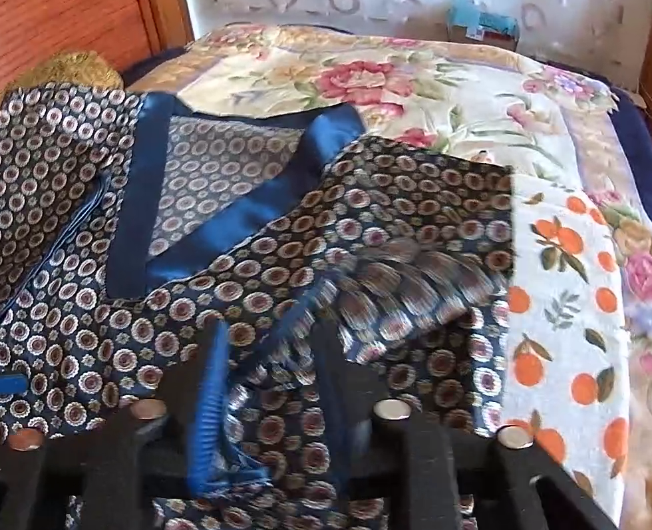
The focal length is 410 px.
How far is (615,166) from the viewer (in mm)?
751

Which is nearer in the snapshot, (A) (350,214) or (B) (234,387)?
(B) (234,387)

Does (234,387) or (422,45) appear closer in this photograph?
(234,387)

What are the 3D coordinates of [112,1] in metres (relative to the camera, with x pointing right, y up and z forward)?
(-0.606, 0.765, 0.893)

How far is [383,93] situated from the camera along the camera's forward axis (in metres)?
0.930

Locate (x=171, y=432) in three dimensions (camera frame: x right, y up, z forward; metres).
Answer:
(-0.030, -0.035, 0.074)

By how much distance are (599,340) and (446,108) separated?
78.9 cm

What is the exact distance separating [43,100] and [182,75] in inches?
28.31

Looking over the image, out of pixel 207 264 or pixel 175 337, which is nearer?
pixel 175 337

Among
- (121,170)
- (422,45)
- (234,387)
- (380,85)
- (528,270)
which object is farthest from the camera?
(422,45)

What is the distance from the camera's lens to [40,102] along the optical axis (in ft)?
1.018

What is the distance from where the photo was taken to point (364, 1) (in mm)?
1659

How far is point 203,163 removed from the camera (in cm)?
33.1

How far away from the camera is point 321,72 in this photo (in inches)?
40.25

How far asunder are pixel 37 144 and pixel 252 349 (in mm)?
286

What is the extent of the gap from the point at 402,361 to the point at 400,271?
0.170 feet

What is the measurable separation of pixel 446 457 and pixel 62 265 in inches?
11.40

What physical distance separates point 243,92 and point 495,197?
84.4cm

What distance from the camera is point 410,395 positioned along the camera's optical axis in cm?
19.7

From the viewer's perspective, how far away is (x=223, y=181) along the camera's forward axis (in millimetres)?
315

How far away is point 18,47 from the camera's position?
2.181 feet

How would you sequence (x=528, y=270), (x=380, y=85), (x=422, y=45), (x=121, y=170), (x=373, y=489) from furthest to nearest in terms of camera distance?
(x=422, y=45) > (x=380, y=85) > (x=121, y=170) > (x=528, y=270) > (x=373, y=489)

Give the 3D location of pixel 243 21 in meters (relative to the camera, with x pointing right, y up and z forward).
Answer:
(-0.411, 1.301, 1.890)
